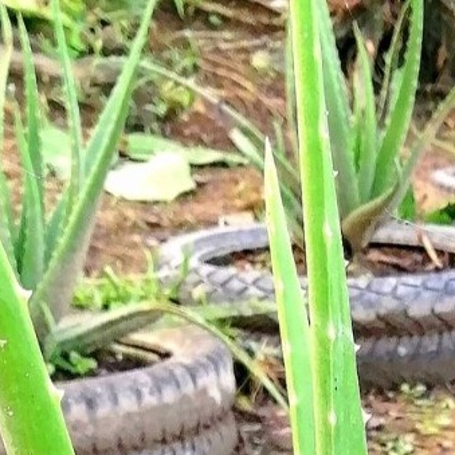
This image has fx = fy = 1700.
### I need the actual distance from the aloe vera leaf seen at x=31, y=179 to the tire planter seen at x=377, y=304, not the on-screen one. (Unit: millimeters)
My estimate is 543 millimeters.

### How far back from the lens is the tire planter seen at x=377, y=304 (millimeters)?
That's 2337 millimeters.

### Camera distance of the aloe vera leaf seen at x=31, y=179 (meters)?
Maybe 2.037 meters.

